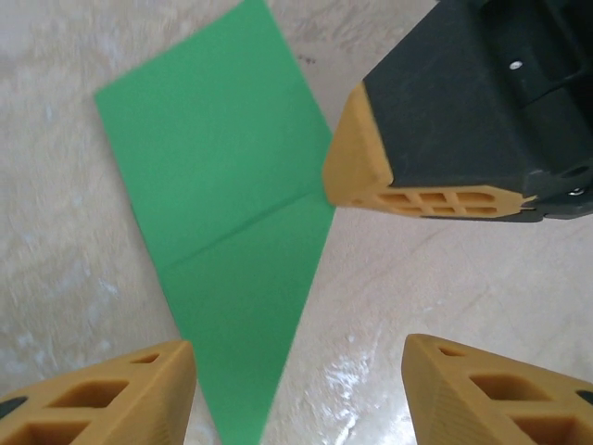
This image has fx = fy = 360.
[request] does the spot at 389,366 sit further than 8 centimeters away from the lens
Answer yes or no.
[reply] Yes.
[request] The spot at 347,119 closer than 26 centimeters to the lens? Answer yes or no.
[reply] Yes.
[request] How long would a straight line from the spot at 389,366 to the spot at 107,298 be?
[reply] Approximately 14.3 centimeters.
